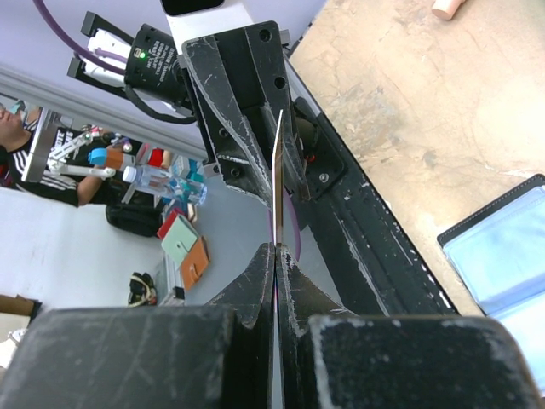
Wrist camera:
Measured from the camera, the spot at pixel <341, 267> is 0.421 meters away.
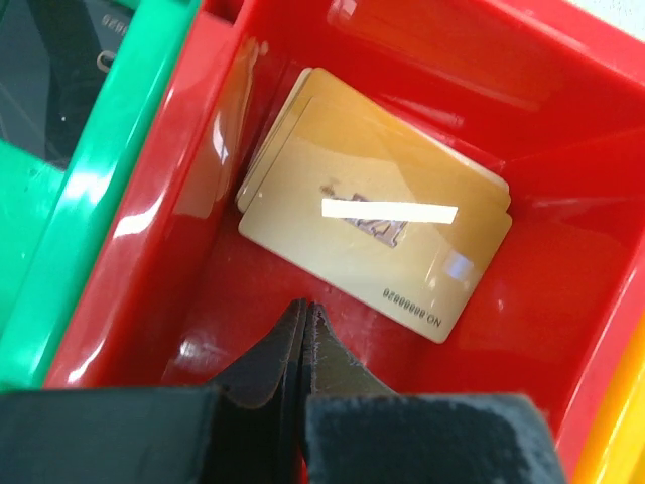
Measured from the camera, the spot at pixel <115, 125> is 0.077 meters away.
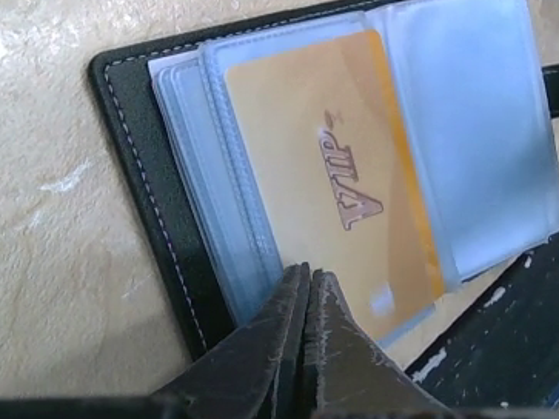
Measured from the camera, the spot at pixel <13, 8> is 0.128 meters away.
